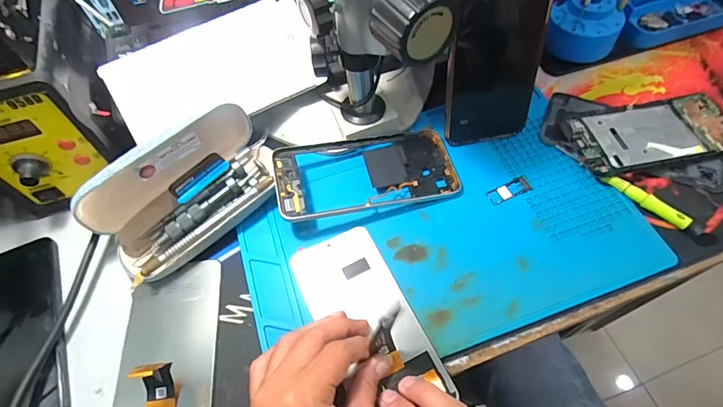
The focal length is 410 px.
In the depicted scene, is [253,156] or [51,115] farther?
[253,156]

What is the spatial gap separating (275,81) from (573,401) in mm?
452

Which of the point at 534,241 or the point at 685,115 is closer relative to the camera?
the point at 534,241

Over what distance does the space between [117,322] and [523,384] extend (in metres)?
0.41

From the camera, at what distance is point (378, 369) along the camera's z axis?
29.0 centimetres

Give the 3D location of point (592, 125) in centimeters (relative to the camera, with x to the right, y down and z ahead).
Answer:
(22.4, -7.5, 39.4)

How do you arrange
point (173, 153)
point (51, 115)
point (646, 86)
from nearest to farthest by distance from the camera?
point (51, 115), point (173, 153), point (646, 86)

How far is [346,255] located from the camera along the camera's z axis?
354 mm

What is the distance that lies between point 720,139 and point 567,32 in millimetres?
175

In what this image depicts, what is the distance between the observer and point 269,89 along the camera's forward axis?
0.40 meters

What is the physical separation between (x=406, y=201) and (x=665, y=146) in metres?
0.25

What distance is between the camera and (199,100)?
1.284 ft

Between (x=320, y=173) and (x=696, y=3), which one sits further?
(x=696, y=3)

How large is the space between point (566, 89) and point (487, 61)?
0.30 meters

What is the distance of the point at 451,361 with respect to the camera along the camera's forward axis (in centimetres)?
31.0

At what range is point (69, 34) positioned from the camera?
358 mm

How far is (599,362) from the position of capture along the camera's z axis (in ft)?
3.27

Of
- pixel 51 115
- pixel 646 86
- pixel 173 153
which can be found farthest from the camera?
pixel 646 86

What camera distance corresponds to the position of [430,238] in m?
0.36

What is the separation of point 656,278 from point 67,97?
485 mm

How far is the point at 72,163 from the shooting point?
0.36 meters

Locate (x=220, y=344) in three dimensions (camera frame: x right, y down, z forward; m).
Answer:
(-0.111, 0.111, 0.322)

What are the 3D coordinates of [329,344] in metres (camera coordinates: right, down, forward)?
(-0.022, 0.094, 0.273)
